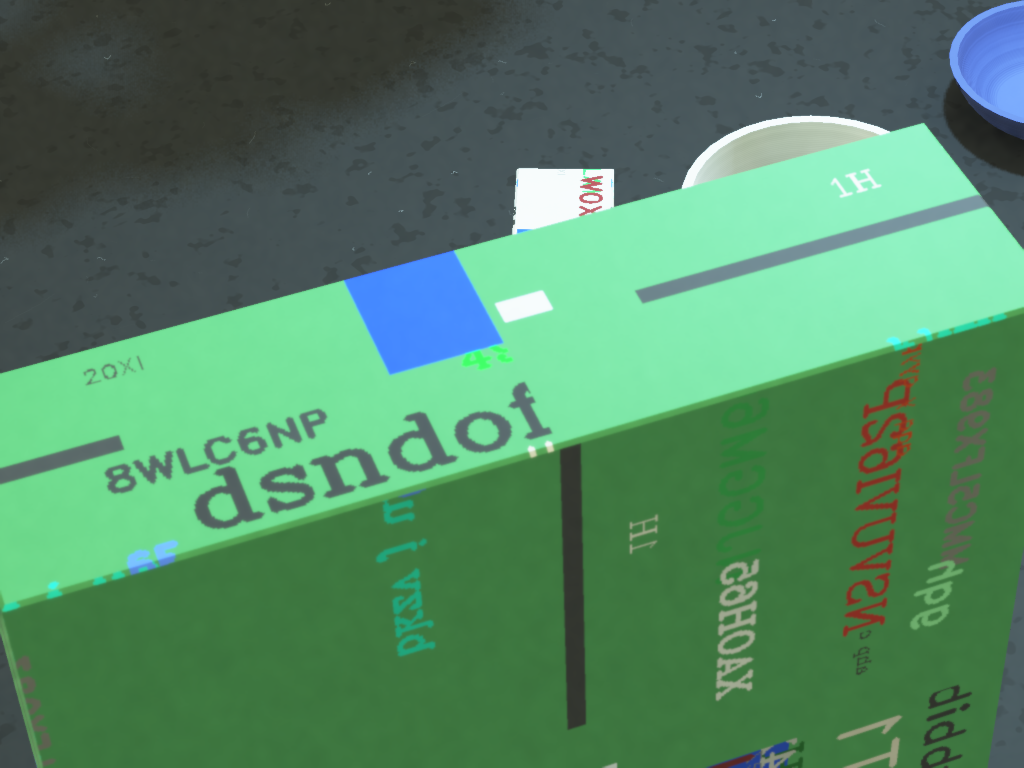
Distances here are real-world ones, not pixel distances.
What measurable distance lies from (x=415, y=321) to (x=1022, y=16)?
22.27 inches

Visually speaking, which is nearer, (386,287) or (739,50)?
(386,287)

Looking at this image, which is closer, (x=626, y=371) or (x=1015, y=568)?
(x=626, y=371)

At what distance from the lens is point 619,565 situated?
472 mm

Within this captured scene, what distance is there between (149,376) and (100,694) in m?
0.058

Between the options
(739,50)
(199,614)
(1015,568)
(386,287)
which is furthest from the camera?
(739,50)

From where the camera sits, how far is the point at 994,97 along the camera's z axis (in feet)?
3.165

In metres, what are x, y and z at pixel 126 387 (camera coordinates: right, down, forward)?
(-0.069, 0.001, 0.458)

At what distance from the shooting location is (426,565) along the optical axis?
45.3 centimetres

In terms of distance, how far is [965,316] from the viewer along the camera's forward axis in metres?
0.464

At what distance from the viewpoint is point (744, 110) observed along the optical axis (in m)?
0.971

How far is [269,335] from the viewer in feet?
1.531

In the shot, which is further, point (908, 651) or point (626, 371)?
point (908, 651)

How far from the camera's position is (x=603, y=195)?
0.818 metres

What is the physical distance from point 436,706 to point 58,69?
577 mm

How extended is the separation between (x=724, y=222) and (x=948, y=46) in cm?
53.6

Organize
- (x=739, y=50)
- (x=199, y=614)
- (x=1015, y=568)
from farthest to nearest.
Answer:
(x=739, y=50) > (x=1015, y=568) > (x=199, y=614)

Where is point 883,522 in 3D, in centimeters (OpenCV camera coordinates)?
(7.2, 2.7, 49.3)

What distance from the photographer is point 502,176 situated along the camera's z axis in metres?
0.948

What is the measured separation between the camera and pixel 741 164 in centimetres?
81.8

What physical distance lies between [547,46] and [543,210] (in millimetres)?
204

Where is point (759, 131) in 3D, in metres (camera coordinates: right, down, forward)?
(0.079, -0.081, 0.814)

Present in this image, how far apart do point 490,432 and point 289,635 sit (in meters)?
0.051
